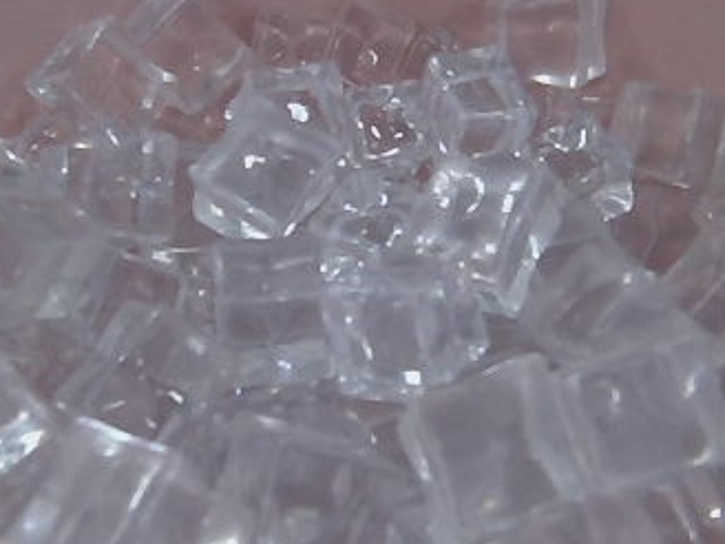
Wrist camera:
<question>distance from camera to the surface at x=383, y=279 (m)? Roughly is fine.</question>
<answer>Measured from the camera, the surface at x=383, y=279 is 0.19 m away.</answer>
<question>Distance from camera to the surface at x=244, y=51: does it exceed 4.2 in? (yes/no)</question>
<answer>Yes.</answer>
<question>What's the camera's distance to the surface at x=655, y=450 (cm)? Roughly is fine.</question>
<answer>The surface at x=655, y=450 is at a depth of 16 cm.</answer>
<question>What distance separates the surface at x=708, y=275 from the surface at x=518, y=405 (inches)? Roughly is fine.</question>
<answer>The surface at x=708, y=275 and the surface at x=518, y=405 sit about 2 in from each other.</answer>
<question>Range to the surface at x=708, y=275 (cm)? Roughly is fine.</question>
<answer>In this image, the depth of the surface at x=708, y=275 is roughly 19 cm.</answer>
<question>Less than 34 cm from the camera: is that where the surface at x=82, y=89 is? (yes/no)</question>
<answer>Yes.</answer>
